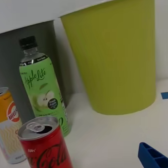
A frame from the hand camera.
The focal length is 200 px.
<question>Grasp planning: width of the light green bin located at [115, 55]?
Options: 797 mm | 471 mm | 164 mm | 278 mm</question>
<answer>164 mm</answer>
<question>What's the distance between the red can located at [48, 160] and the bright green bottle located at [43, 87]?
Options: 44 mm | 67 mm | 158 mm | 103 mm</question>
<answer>158 mm</answer>
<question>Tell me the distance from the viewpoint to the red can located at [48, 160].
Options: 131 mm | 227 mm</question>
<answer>227 mm</answer>
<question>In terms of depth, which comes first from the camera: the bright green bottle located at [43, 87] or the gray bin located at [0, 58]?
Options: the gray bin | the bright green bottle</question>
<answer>the bright green bottle</answer>
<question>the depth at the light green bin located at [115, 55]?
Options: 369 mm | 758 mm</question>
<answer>369 mm</answer>
